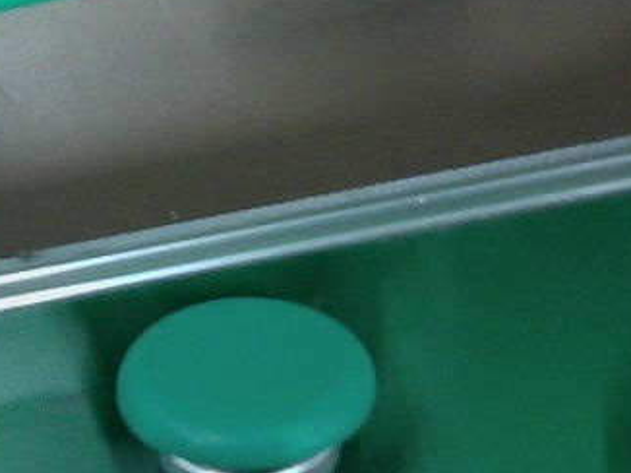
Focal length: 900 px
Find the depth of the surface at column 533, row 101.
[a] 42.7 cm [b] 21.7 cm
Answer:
b
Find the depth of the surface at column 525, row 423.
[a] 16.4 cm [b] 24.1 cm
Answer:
a
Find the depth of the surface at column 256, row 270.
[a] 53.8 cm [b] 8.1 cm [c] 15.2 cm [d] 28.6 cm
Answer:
c
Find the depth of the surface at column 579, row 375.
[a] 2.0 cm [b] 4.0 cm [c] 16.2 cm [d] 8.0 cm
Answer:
c
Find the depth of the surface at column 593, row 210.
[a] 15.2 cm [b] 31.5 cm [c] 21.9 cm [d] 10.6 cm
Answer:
a
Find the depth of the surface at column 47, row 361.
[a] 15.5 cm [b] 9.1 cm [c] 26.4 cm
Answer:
a
